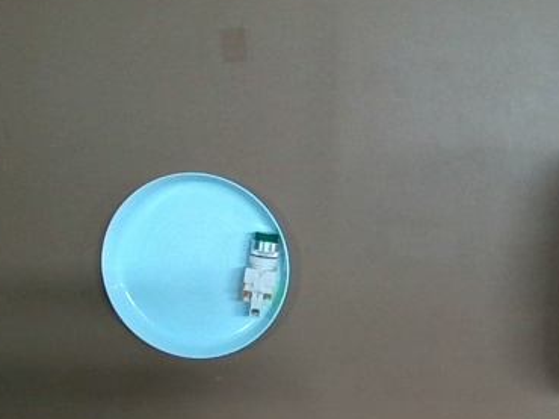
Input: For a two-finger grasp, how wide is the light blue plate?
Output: 186 millimetres
